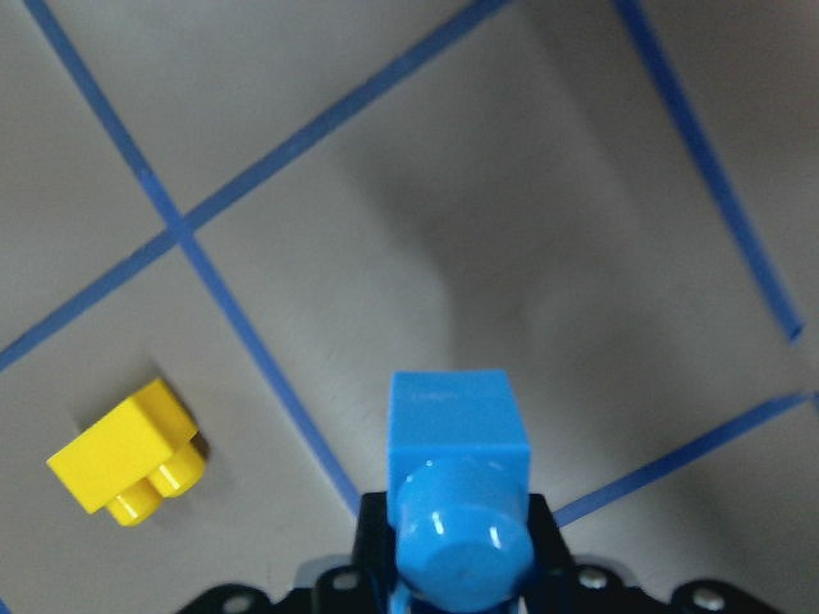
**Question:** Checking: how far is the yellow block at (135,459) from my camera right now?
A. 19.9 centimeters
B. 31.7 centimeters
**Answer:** B

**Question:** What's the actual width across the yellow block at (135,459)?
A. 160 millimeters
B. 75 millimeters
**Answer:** B

